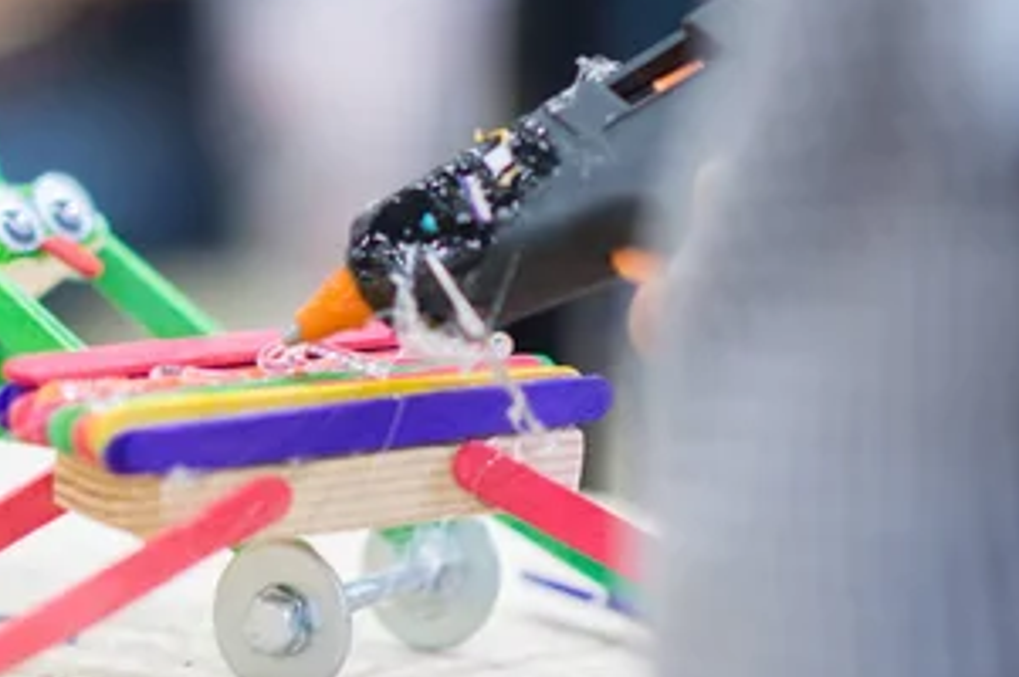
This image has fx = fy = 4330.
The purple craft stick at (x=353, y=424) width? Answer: 1.0cm
